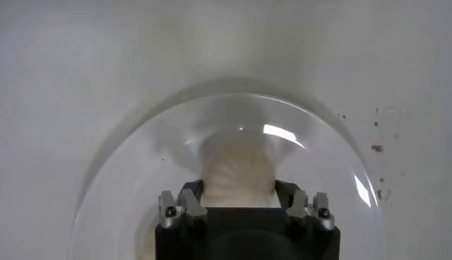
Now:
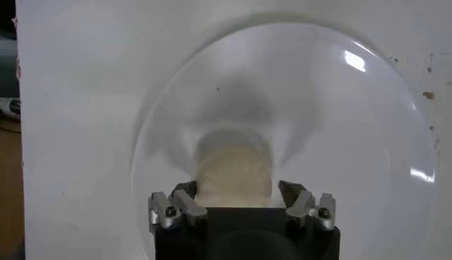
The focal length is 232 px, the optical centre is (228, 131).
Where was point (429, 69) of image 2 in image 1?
[375, 123]
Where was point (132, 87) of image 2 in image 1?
[77, 156]
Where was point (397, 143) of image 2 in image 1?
[348, 200]
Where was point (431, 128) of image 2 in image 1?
[381, 180]
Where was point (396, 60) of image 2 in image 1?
[344, 116]
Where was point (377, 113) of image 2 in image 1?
[326, 171]
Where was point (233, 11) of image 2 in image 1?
[180, 76]
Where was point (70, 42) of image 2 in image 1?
[10, 113]
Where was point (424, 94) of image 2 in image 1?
[372, 147]
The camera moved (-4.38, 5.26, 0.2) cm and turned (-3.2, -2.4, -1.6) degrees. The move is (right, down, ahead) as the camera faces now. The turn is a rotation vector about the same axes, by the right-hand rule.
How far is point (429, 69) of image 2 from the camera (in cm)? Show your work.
In image 1: (375, 123)
Lens distortion: small
Corrected for the turn = (375, 123) rotated by (3.2, 2.4, 1.6) degrees = (390, 114)
Disparity in y = 114 − 69 = 45 px
Pixels from centre = 114 − 131 = -17 px
Depth = (focal length × move down − pixels from centre × move ahead) ÷ disparity = (232 × 5.26 − (-17) × 0.2) ÷ 45 = (1220.32 − (-3.4)) ÷ 45 = 1223.72 ÷ 45 = 27.2 cm
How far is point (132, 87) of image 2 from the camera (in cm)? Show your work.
In image 1: (77, 156)
Lens distortion: small
Corrected for the turn = (77, 156) rotated by (3.2, 2.4, 1.6) degrees = (91, 139)
Disparity in y = 139 − 87 = 52 px
Pixels from centre = 139 − 131 = 8 px
Depth = (focal length × move down − pixels from centre × move ahead) ÷ disparity = (232 × 5.26 − 8 × 0.2) ÷ 52 = (1220.32 − 1.6) ÷ 52 = 1218.72 ÷ 52 = 23.4 cm
